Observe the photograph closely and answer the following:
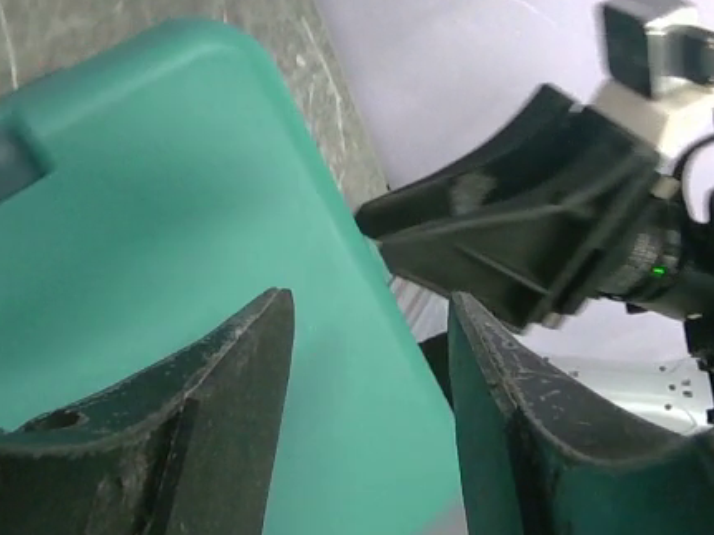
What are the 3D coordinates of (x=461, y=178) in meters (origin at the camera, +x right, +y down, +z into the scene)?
(0.049, -0.042, 0.300)

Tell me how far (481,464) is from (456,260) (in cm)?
19.9

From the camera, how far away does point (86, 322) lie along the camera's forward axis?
182 mm

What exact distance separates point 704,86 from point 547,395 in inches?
9.73

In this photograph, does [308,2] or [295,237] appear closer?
[295,237]

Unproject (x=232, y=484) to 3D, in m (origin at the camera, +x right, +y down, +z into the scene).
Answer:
(-0.018, 0.031, 0.095)

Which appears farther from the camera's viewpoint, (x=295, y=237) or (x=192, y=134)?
(x=295, y=237)

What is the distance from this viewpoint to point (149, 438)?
0.071 m

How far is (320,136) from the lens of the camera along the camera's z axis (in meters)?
0.680

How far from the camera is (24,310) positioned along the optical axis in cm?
17.3

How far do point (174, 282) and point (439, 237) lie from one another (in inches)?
4.72

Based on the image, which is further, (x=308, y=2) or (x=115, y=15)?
(x=308, y=2)

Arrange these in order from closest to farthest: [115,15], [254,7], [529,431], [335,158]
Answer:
[529,431]
[115,15]
[254,7]
[335,158]

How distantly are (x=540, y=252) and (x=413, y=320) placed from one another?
19.97 inches

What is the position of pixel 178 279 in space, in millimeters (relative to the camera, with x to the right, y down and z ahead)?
(-52, 3, 192)

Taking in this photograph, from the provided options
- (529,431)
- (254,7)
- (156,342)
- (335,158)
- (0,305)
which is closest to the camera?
(529,431)

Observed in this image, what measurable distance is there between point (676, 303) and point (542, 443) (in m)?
0.308

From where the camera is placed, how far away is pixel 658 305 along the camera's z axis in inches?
13.19

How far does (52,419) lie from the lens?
79mm

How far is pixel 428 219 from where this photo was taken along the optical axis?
301mm

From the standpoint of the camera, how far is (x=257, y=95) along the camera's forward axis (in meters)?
0.196

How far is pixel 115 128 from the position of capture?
175 millimetres

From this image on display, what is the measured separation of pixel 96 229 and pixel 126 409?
109 millimetres
